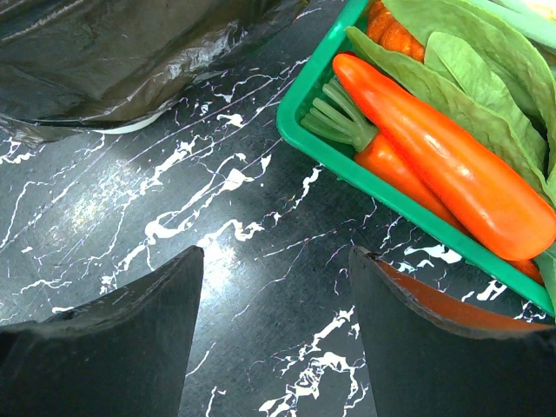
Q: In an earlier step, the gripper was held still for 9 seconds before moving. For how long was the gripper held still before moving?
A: The gripper was held still for 9 seconds.
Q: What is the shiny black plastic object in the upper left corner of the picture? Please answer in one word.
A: Bag
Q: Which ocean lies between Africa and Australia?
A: The Indian Ocean
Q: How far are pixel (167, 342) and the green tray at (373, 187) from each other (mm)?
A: about 160 millimetres
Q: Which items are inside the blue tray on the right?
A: The tray is green; it holds vegetable-like items.
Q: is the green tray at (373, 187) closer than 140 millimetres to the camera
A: nope
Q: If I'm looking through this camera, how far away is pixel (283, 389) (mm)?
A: about 287 millimetres
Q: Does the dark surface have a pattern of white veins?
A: Yes, the dark surface has white veins running across it.
